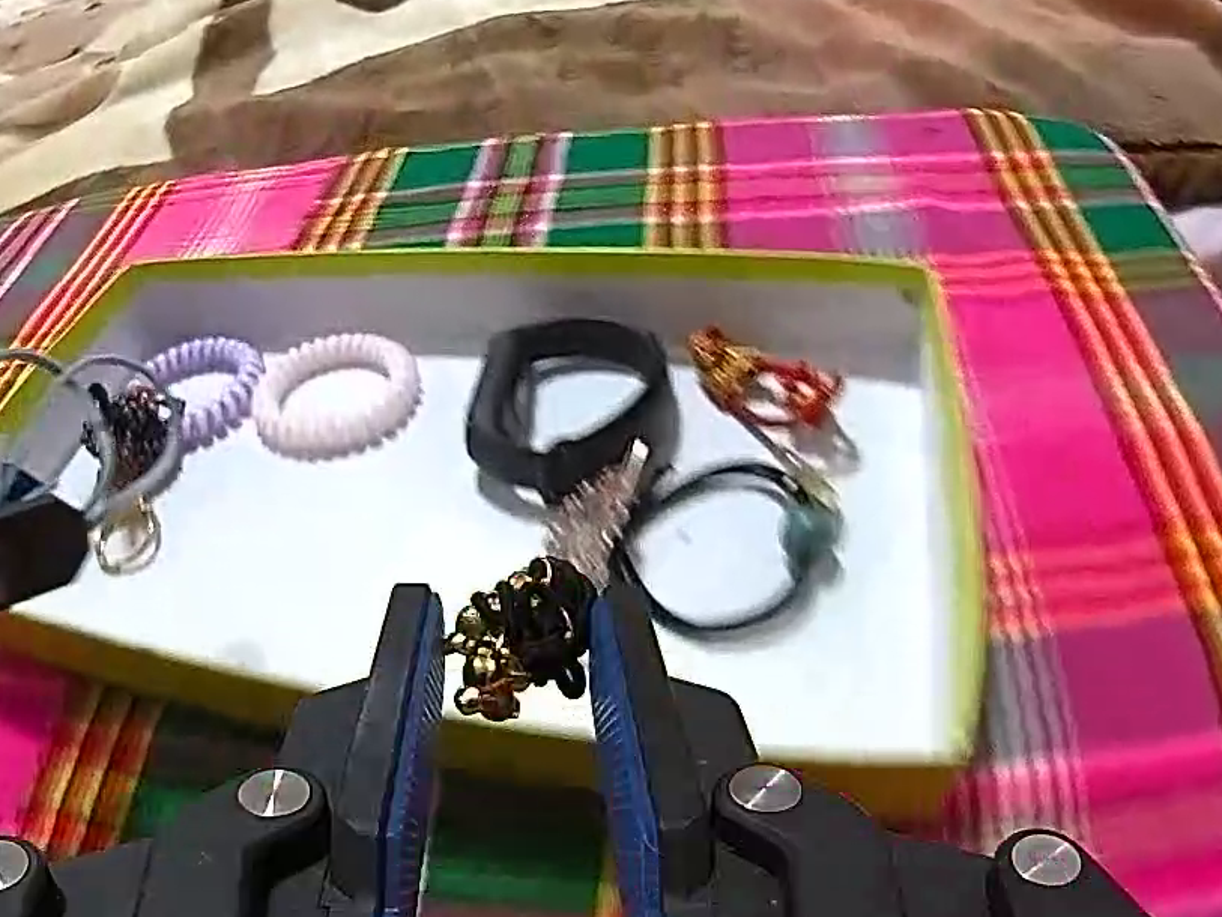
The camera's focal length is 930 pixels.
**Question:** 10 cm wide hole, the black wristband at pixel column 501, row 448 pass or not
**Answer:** yes

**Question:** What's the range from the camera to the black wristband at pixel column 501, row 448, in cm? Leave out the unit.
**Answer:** 24.1

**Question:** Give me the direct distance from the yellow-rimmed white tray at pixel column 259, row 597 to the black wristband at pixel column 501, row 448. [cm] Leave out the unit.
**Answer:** 7.7

